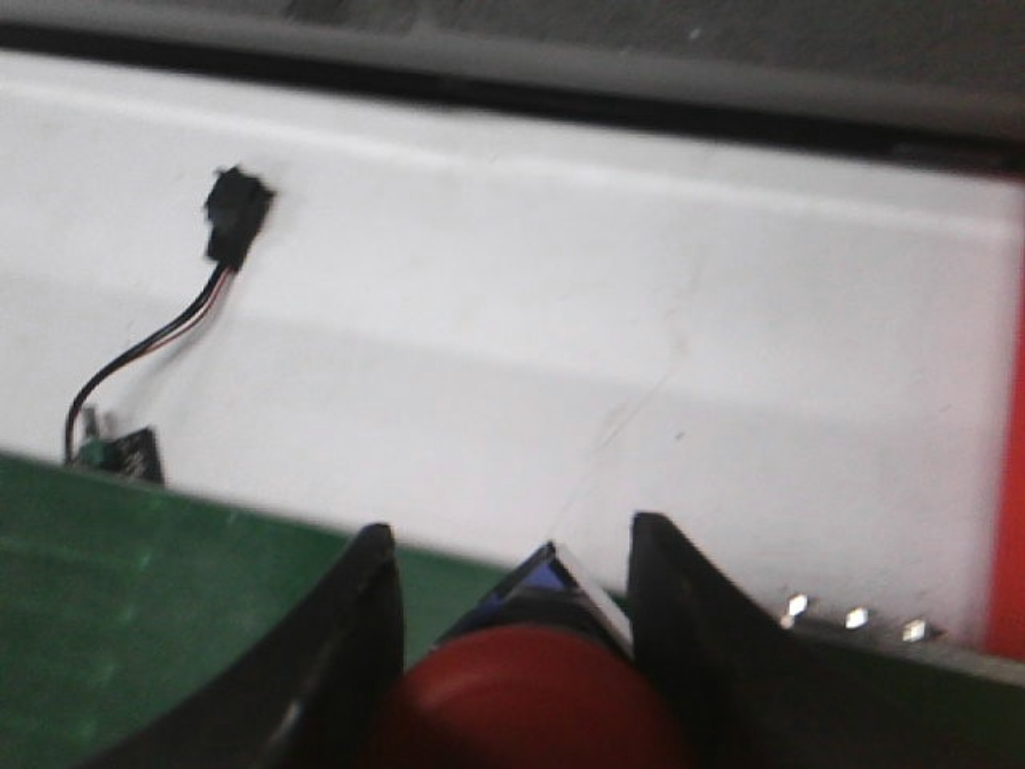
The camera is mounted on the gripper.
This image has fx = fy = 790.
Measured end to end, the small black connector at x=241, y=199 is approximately 3.7 cm.
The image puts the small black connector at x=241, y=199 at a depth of 32.4 cm.
